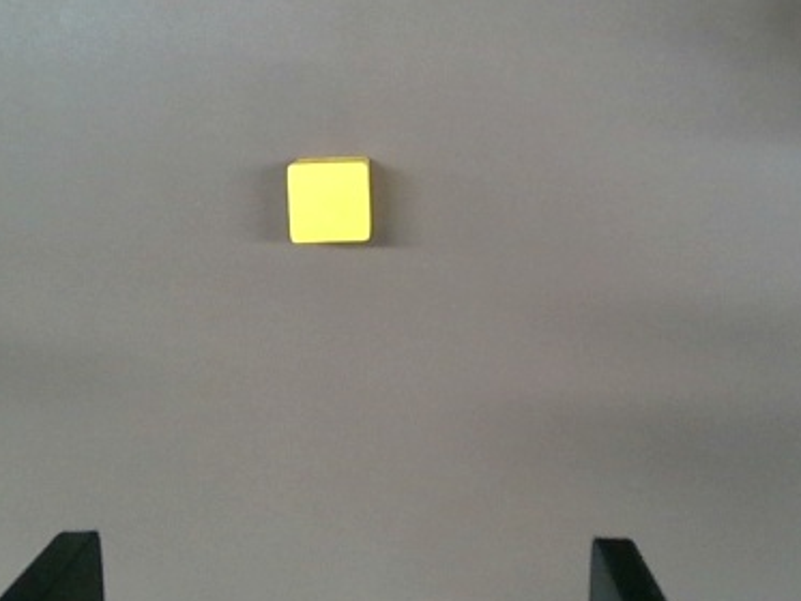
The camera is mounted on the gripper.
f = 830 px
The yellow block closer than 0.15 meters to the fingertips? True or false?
false
